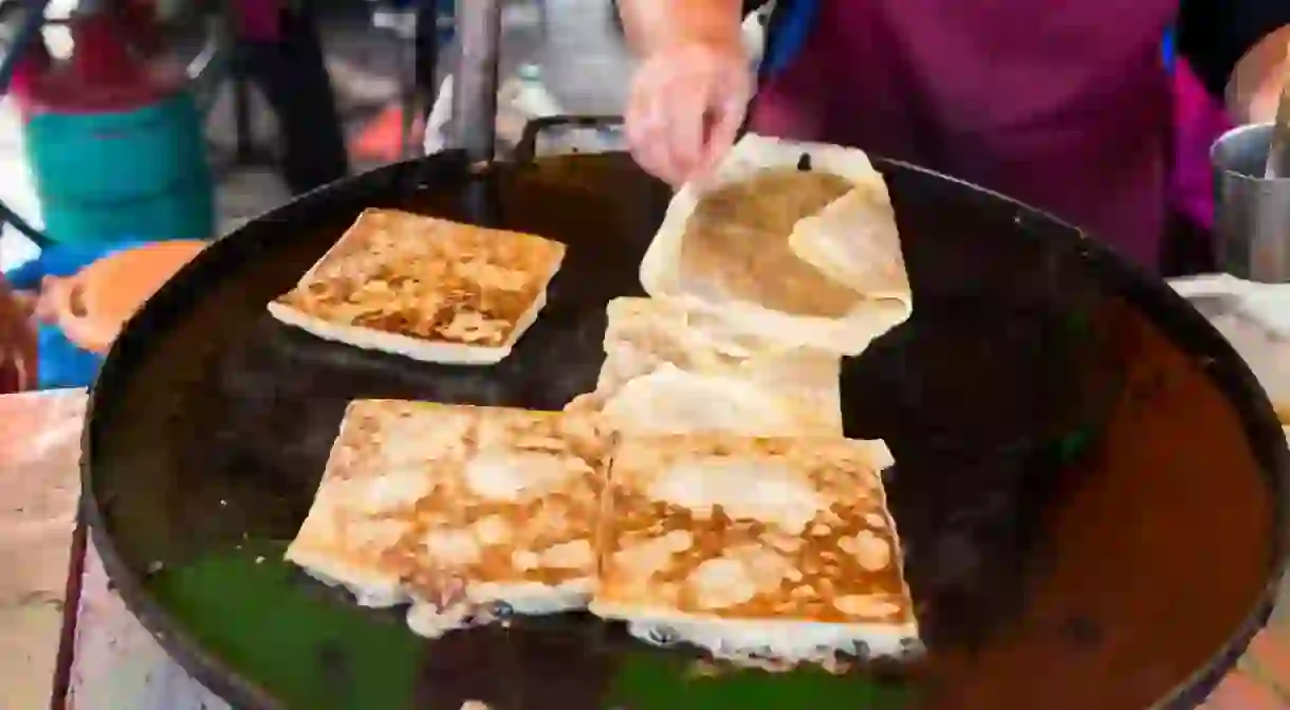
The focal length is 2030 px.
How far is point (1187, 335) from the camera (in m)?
1.409
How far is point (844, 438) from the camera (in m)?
1.327
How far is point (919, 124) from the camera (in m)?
1.716
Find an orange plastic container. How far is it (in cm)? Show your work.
Pixel: (112, 291)
Edge pixels: (58, 326), (204, 241)
Span in pixels = √((204 - 58)² + (326 - 241)²) = 169 px
Real span ≈ 13.6 cm
Depth = focal length × real span / span in pixels = 2030 × 13.6 / 169 = 163.4 cm
